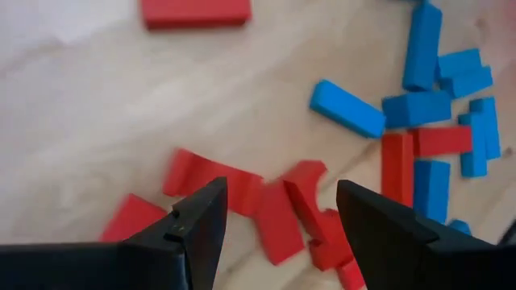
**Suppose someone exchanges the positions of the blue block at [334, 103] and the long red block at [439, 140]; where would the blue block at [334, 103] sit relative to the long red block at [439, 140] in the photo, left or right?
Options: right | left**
right

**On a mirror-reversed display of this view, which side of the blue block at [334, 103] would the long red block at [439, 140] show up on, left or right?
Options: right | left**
left

